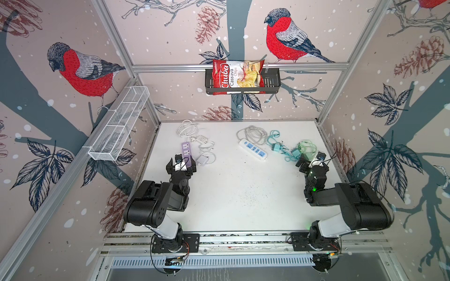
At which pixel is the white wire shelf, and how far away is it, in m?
(109, 142), 0.724 m
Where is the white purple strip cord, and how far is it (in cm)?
(189, 129), 118.7 cm
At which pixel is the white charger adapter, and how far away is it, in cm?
(202, 138), 111.1 cm
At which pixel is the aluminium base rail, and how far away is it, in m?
(121, 251), 0.735 m
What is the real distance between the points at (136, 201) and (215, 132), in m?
0.76
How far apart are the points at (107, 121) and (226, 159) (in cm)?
62.3
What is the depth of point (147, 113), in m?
1.18
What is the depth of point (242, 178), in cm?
95.3
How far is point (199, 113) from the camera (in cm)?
125.0
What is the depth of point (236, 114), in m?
1.26
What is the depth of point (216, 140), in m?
1.12
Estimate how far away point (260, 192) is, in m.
0.90
